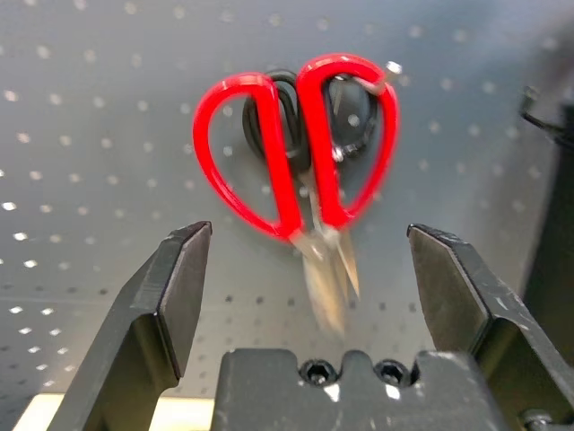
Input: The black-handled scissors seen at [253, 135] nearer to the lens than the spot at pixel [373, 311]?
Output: Yes
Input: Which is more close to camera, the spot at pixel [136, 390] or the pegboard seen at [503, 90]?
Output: spot at pixel [136, 390]
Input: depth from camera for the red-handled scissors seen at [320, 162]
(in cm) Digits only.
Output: 17.3
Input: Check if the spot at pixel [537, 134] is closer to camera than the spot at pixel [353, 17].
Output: No
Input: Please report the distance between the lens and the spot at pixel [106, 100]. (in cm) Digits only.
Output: 19.3
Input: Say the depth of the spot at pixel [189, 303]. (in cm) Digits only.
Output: 10.9
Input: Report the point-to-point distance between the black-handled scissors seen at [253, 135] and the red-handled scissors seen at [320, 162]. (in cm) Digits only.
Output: 3.7
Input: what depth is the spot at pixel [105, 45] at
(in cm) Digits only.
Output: 18.0
